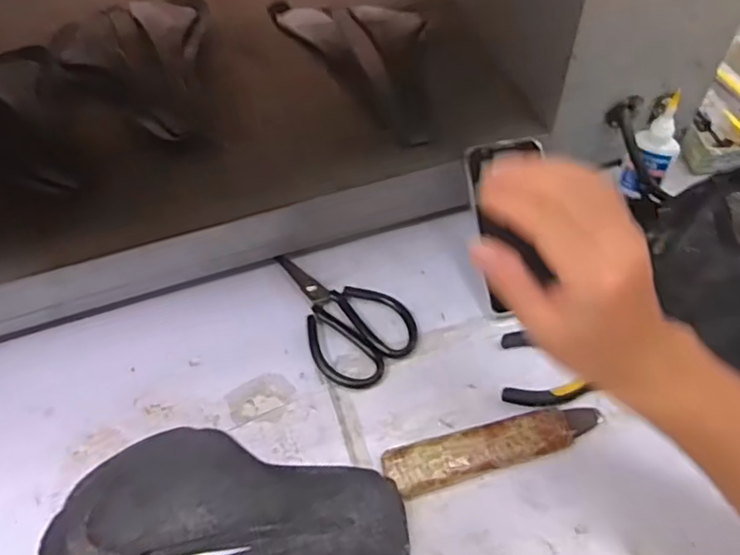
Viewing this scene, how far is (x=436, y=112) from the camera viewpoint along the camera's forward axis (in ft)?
1.825

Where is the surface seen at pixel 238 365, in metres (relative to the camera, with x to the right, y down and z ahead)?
(-0.124, 0.083, 0.599)

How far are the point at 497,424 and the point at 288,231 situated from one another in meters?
0.266

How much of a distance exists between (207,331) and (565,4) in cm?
43.4

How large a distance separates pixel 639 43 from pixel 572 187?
0.288 meters

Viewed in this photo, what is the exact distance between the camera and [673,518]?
497 millimetres

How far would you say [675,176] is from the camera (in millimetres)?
699

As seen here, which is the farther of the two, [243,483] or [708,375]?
[243,483]

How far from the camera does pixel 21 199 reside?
0.559 m

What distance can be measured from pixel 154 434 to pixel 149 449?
14mm

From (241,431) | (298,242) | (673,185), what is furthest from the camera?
(673,185)

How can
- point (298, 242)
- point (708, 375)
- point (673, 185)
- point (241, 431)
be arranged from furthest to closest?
1. point (673, 185)
2. point (298, 242)
3. point (241, 431)
4. point (708, 375)

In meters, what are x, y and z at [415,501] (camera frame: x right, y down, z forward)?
(0.038, 0.184, 0.513)

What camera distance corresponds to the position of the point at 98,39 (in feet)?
2.267

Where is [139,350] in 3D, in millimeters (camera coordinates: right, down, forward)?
(-219, 69, 607)

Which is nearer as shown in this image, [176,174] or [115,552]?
[115,552]

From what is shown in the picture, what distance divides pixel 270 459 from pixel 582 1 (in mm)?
456

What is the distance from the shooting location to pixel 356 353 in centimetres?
58.9

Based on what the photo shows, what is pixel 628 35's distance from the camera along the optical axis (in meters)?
0.545

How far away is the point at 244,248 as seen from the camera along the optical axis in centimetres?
61.4

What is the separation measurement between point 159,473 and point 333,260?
0.260m

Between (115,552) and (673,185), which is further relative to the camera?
(673,185)

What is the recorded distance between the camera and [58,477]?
549 millimetres
